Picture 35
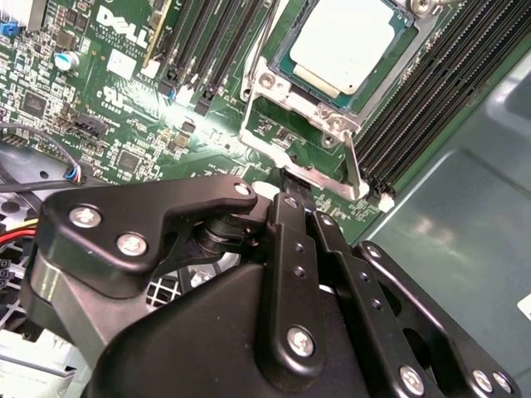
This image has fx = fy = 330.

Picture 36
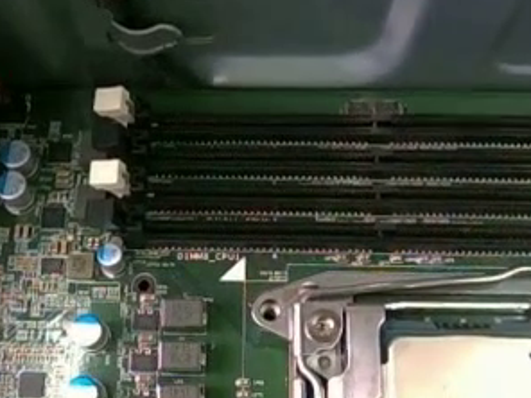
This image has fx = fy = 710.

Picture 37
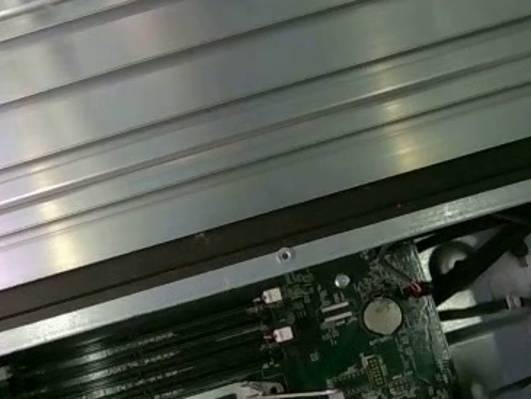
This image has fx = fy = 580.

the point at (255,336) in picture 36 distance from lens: 0.175 m
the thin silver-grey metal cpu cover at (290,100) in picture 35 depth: 0.181 m
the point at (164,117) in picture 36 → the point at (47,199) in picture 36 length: 0.038 m
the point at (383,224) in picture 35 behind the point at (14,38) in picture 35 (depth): 0.055 m
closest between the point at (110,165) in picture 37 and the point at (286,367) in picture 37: the point at (286,367) in picture 37
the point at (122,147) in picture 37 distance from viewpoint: 0.356 m
